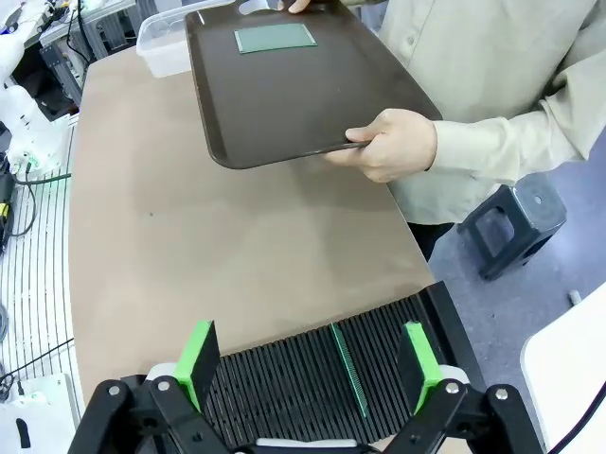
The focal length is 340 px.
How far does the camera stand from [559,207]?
3.712 feet

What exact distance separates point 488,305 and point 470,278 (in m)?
0.15

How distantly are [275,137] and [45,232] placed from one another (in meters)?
0.72

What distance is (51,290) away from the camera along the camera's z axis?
0.63 meters

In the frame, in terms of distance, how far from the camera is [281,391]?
1.396 feet

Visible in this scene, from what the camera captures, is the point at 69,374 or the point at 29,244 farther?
the point at 29,244

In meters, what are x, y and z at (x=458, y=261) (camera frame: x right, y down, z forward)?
(0.705, 0.121, 1.426)

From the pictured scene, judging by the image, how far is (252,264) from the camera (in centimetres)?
52.0

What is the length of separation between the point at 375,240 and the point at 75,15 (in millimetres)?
1889

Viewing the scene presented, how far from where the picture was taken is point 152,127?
2.140 feet

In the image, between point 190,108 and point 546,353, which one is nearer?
point 546,353

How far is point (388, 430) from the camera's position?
0.40m

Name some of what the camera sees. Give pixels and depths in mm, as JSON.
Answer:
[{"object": "rack", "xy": [303, 383], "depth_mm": 430}, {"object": "PCB", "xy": [276, 37], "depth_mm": 479}, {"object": "dark stool", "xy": [516, 226], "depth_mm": 1172}]

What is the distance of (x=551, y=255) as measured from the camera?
1427 millimetres

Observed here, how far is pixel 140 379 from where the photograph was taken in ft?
1.31

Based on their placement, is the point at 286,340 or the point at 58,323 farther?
the point at 58,323

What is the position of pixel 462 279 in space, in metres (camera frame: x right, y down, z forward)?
(0.708, 0.199, 1.389)

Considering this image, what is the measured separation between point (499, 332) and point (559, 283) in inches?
18.82
